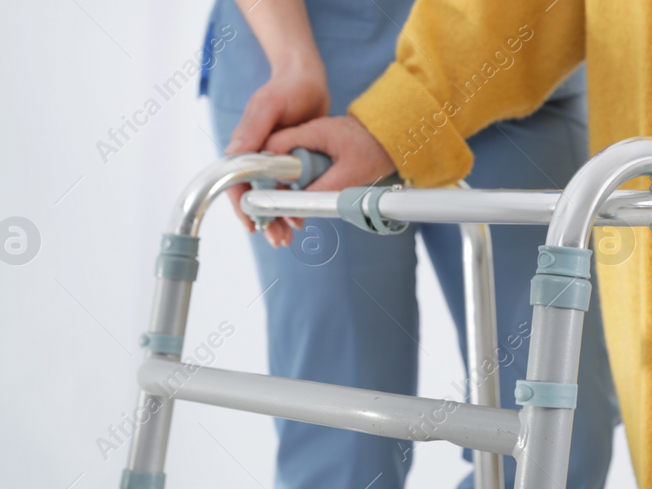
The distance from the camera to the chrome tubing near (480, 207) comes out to 46.8 inches.
